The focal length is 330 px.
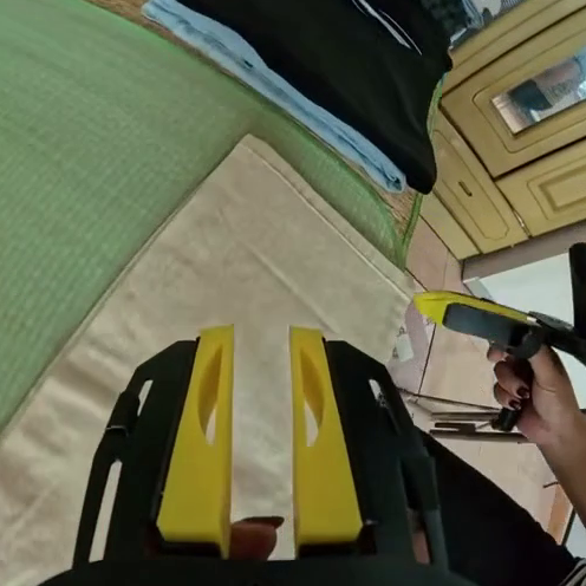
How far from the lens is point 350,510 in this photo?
0.199 ft

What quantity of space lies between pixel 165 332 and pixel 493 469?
7.530ft

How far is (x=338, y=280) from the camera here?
1.295ft

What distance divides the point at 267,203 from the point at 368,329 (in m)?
0.19

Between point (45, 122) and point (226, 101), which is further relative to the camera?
point (226, 101)

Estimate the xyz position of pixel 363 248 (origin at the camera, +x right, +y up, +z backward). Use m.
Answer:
(0.092, 0.059, -0.433)

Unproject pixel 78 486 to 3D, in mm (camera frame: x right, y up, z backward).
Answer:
(-159, -140, -186)

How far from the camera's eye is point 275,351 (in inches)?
12.66

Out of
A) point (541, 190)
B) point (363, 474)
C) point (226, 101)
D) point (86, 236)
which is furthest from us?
point (541, 190)

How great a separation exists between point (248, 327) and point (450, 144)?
1.50 metres

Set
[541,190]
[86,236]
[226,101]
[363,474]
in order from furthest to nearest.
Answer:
1. [541,190]
2. [226,101]
3. [86,236]
4. [363,474]

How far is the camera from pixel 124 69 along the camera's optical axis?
336 mm

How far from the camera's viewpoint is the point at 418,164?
47.1 cm

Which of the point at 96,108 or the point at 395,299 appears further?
the point at 395,299

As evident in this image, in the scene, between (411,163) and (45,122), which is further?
(411,163)

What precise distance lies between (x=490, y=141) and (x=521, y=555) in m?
1.50

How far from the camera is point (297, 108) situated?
0.45m

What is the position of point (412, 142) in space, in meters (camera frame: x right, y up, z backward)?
(0.185, 0.234, -0.476)

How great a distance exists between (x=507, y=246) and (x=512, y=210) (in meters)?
0.27

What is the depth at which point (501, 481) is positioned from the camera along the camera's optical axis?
1.77 meters

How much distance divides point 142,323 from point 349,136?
39.1 centimetres

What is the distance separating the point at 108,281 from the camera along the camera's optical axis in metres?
0.26

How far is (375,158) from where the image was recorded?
0.48m
